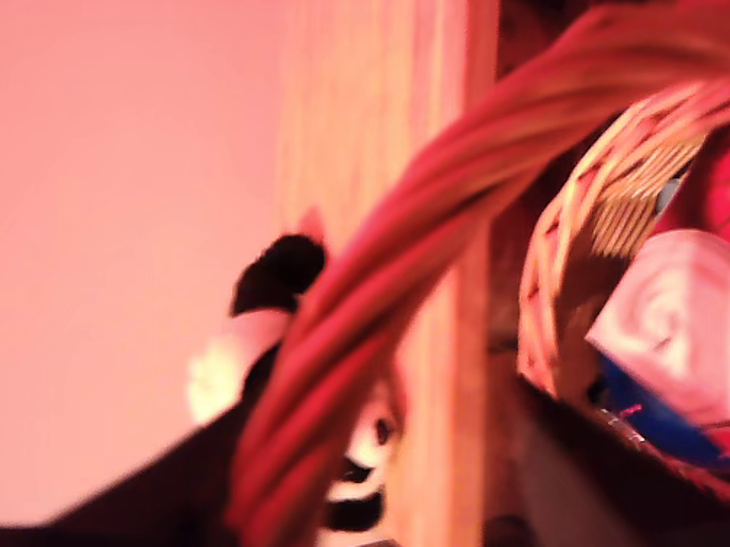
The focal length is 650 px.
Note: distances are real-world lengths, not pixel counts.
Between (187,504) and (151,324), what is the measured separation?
0.482m

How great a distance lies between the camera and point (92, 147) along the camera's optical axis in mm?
546

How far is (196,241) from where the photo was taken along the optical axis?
0.571 m

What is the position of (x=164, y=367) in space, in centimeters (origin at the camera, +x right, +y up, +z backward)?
(-16.5, -7.8, -54.6)

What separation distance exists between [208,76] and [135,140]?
0.091 meters

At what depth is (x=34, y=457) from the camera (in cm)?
49.9

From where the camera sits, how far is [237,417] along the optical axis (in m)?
0.112

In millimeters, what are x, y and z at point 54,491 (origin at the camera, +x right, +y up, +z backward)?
(-232, -163, -502)

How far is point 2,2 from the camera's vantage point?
21.03 inches

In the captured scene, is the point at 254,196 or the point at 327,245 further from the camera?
the point at 254,196

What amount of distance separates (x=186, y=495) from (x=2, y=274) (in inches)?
19.20

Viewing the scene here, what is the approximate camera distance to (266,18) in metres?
0.627

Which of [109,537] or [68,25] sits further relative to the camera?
[68,25]

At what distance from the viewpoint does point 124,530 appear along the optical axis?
7.9 centimetres

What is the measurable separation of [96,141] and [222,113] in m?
0.111

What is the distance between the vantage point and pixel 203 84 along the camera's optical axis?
59.3 cm

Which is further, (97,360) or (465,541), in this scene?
(97,360)
